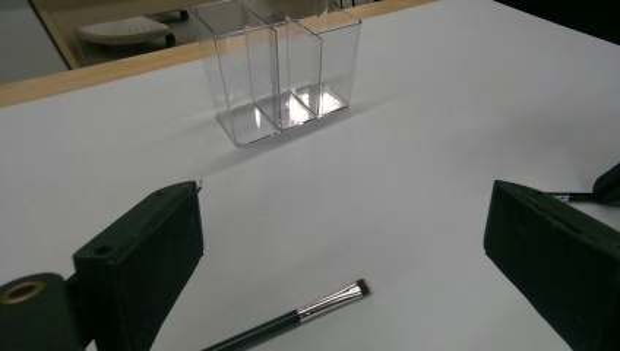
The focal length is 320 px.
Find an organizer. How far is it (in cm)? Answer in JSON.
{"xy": [282, 43], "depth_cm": 23.7}
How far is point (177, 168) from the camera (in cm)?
26.4
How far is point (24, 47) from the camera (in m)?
1.065
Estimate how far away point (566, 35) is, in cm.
46.8
